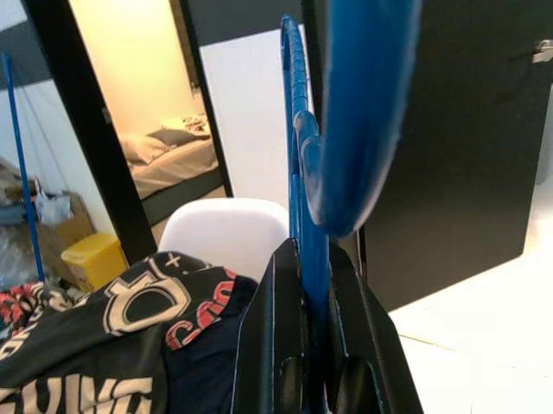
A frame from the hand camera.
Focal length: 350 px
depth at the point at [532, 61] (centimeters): 103.3
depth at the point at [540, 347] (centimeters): 108.8
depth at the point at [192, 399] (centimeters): 32.1
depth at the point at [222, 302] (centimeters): 42.5
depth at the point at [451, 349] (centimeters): 111.5
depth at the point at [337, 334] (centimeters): 6.7
